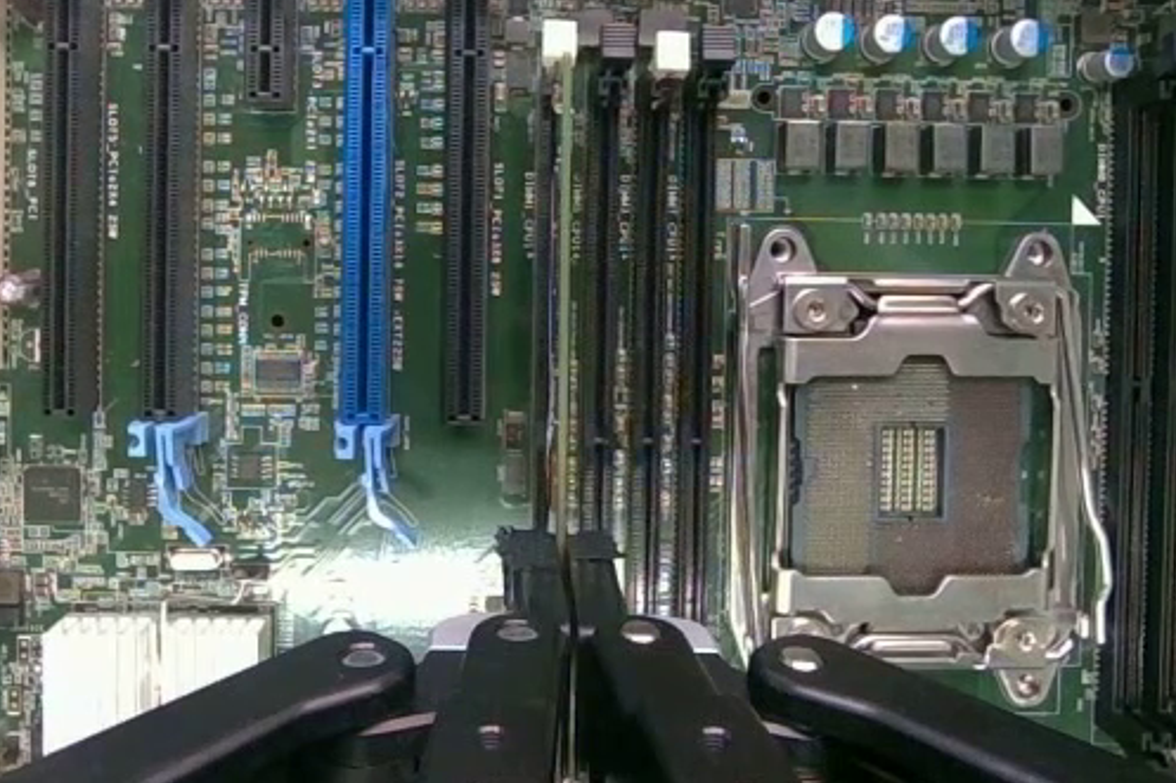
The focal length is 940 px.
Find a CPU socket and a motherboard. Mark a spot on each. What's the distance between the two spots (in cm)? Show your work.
CPU socket: at (914, 521), depth ≈ 19.8 cm
Motherboard: at (367, 188), depth ≈ 19.1 cm
Gap in the image plane ≈ 13.5 cm
Depth gap = 19.8 - 19.1 = 0.7 cm
Straight-line distance = sqrt(gap in the image plane^2 + depth gap^2) = sqrt(13.5^2 + 0.7^2) = 13.5 cm
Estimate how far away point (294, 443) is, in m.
0.198
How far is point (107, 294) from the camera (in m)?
0.196
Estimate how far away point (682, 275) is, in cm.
19.8
